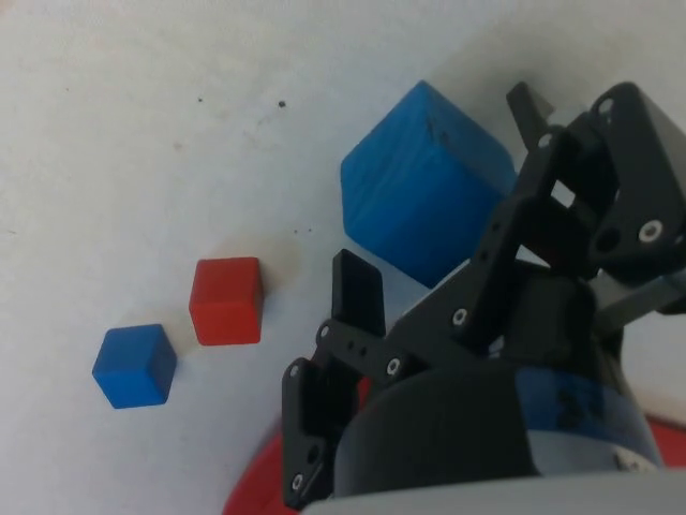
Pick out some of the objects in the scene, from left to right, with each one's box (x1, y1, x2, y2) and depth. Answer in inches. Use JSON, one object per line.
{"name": "small blue cube", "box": [92, 324, 177, 409], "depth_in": 12.4}
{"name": "small red cube", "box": [190, 258, 264, 345], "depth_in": 11.3}
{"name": "red plate", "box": [223, 381, 686, 515], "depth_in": 15.3}
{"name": "large blue cube", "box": [341, 82, 517, 288], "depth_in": 8.8}

